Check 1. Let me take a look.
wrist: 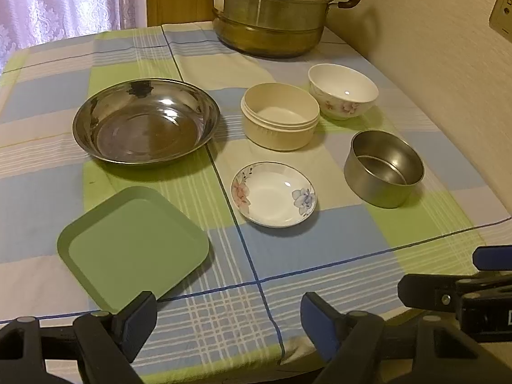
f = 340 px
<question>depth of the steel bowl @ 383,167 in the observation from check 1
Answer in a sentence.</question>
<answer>Its depth is about 48.6 centimetres.</answer>
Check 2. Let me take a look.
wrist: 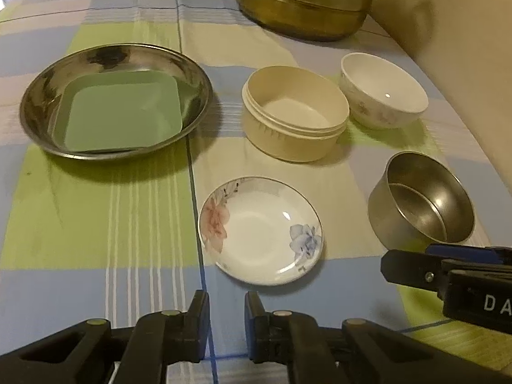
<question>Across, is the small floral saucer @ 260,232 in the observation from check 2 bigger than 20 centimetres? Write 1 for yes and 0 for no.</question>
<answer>0</answer>
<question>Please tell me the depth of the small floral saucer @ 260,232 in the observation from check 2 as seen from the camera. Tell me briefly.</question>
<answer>Estimated at 30.0 centimetres.</answer>
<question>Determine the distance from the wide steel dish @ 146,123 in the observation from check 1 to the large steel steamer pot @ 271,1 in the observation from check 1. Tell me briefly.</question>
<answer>Approximately 35.3 centimetres.</answer>
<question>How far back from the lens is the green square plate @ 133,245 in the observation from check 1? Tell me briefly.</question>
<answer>Around 37.1 centimetres.</answer>
